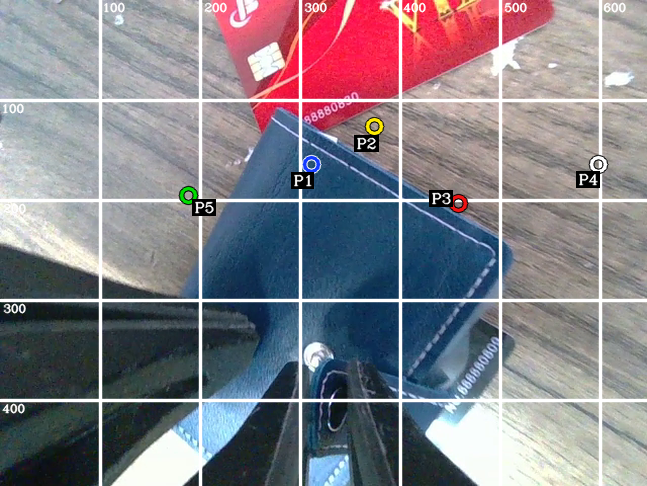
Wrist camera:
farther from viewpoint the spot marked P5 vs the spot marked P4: The spot marked P5
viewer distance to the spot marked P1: 0.10 metres
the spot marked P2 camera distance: 0.12 metres
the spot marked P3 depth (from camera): 0.11 metres
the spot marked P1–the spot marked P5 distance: 0.05 metres
